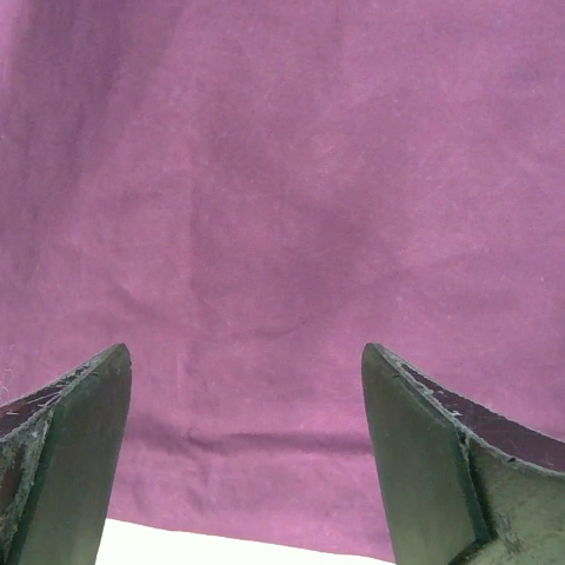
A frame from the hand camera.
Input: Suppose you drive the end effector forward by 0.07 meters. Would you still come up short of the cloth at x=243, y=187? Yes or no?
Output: Yes
